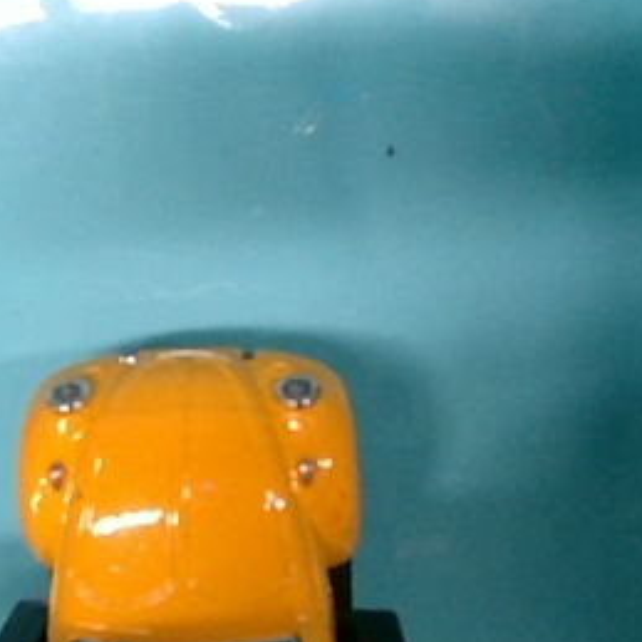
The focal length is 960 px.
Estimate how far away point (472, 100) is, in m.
0.149
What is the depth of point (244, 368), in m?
0.140
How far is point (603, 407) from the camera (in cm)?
16.2
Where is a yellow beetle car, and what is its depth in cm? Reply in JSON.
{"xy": [189, 474], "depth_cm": 12.6}
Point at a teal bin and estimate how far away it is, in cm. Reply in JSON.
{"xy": [551, 78], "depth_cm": 14.7}
